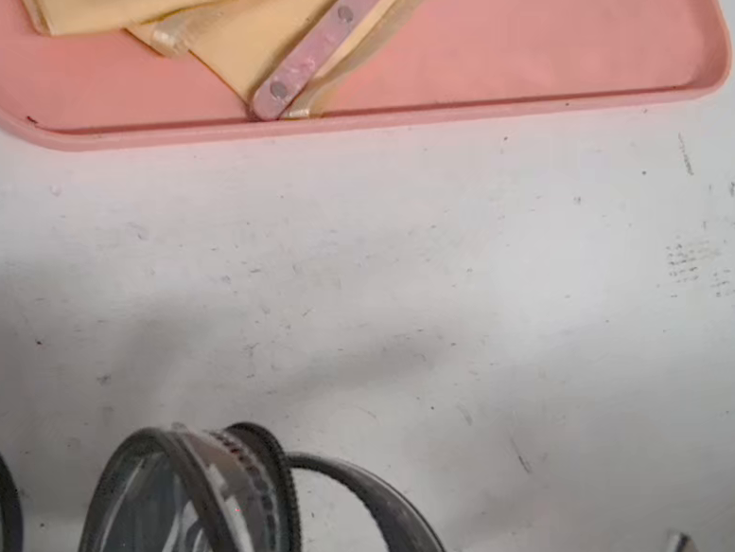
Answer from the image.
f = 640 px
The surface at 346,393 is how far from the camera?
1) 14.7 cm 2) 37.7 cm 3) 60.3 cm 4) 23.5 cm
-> 4) 23.5 cm
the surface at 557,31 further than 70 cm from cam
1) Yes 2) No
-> 2) No
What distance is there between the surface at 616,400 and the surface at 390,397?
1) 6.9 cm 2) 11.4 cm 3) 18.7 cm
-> 2) 11.4 cm
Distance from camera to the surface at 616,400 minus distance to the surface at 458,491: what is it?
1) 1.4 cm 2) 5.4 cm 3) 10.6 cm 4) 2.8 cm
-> 2) 5.4 cm
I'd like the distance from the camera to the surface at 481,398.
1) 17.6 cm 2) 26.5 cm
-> 2) 26.5 cm
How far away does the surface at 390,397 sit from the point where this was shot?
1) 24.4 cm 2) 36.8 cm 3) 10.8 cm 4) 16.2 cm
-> 1) 24.4 cm
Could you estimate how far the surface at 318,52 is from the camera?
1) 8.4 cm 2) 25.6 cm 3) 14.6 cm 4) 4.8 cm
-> 2) 25.6 cm
